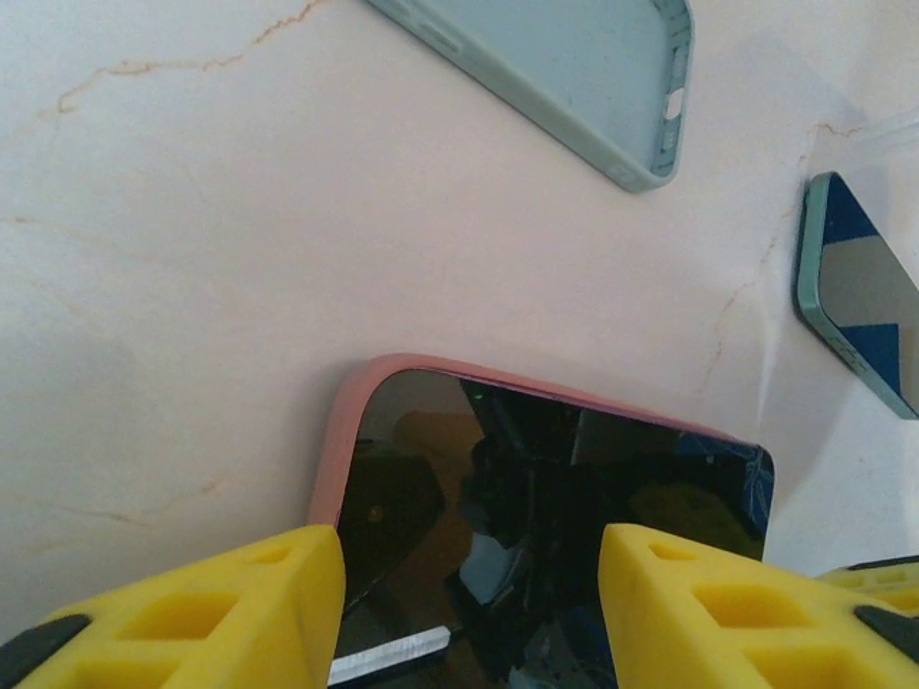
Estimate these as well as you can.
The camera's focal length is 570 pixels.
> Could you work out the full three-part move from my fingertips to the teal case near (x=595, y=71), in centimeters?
right 3.7cm, up 7.3cm, forward 11.3cm
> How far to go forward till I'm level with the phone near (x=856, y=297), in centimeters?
roughly 16.7cm
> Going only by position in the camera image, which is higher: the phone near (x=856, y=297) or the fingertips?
the phone near (x=856, y=297)
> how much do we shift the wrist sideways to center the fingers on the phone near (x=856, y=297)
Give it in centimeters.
right 17.5cm
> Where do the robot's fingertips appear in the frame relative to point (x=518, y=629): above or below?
above
